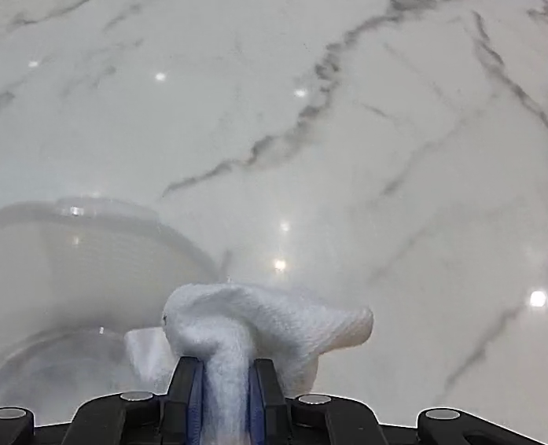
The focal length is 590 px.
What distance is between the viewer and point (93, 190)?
12.52 inches

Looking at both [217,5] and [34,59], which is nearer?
[34,59]

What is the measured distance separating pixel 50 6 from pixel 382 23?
27.2 centimetres

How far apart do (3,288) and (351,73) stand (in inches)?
10.89

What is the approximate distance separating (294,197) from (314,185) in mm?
16

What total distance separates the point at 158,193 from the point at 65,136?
78 millimetres

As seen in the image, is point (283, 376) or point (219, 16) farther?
point (219, 16)

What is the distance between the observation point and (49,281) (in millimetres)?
242

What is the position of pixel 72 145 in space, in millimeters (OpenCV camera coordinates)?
(-121, -47, 340)

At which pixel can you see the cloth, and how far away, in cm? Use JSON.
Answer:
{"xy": [269, 324], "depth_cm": 13.4}

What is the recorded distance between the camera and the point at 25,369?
9.73 inches

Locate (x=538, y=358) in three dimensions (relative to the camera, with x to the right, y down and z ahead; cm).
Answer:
(13.6, 6.9, 27.5)

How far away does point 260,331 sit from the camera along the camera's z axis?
135mm

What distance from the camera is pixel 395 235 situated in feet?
1.04

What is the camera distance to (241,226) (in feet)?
1.02

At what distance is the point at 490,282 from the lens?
30.3 cm

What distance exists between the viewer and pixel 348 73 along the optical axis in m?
0.41

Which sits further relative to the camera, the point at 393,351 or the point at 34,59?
the point at 34,59
